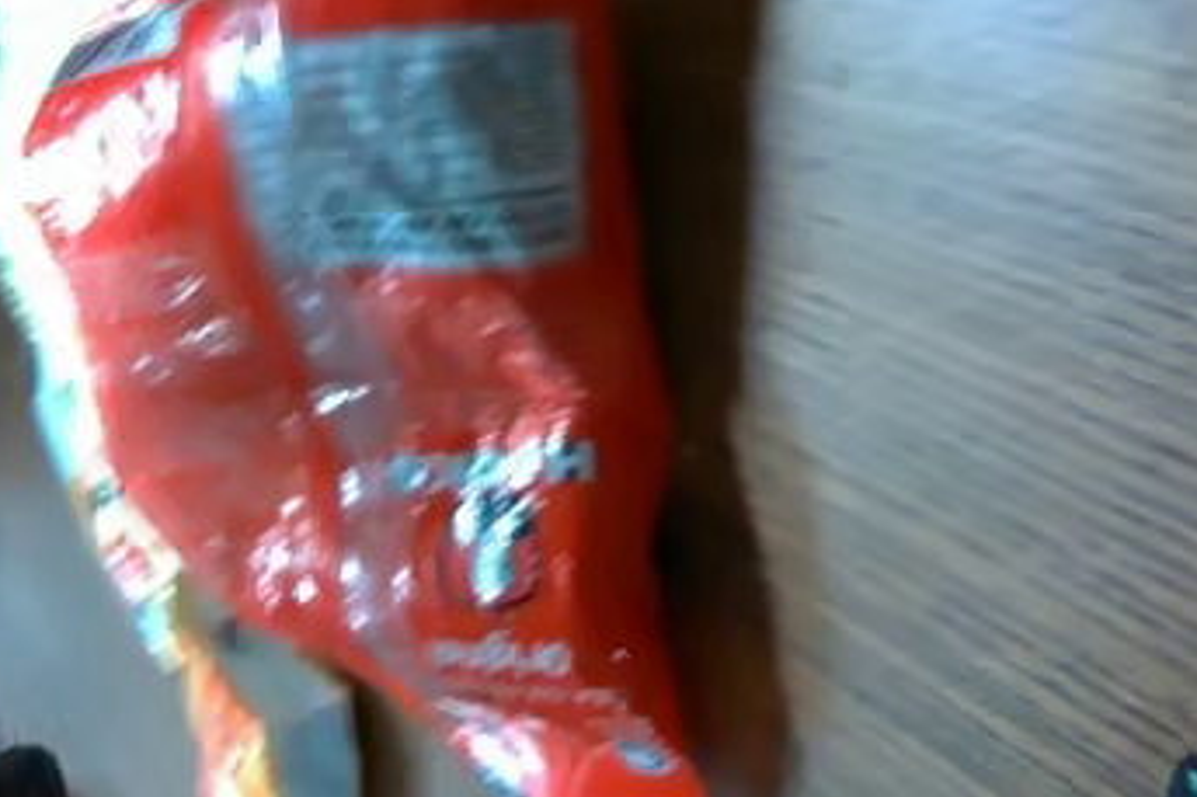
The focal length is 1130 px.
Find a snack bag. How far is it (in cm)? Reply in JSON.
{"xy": [328, 200], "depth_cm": 14.9}
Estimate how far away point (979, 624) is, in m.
0.14
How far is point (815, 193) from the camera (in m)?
0.15
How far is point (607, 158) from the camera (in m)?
0.15
